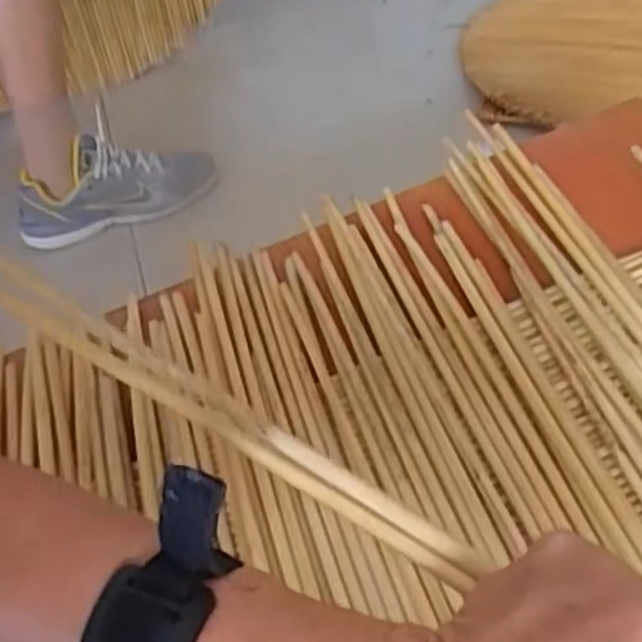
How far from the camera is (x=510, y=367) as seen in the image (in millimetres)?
514

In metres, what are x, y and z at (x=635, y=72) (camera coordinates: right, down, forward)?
(0.447, -0.353, 1.118)

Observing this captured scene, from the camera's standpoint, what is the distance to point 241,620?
0.921ft

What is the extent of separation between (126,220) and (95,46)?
14.94 inches

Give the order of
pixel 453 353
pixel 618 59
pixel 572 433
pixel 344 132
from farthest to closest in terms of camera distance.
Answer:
pixel 344 132 > pixel 618 59 > pixel 453 353 > pixel 572 433

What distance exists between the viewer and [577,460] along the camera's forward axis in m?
0.455

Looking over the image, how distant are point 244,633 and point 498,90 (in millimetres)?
1012

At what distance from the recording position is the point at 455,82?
1219 millimetres

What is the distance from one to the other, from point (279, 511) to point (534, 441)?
147 mm

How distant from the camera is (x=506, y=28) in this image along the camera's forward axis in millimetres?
1264

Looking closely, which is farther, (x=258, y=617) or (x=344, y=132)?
(x=344, y=132)

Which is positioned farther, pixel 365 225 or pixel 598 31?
pixel 598 31

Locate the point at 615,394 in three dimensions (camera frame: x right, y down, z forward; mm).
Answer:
(169, 42, 467)

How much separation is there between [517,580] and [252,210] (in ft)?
3.598

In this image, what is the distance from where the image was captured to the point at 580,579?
0.819 feet

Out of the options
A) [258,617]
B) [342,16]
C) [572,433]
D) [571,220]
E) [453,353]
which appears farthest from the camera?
[342,16]

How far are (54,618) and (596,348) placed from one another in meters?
0.347

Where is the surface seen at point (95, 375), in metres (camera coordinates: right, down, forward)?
(-0.138, 0.033, 0.534)

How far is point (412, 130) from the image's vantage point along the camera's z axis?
1.238 meters

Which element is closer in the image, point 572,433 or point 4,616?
point 4,616

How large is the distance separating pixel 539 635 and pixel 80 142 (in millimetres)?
920

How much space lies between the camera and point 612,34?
120.0 centimetres

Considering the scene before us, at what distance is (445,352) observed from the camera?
53.0cm
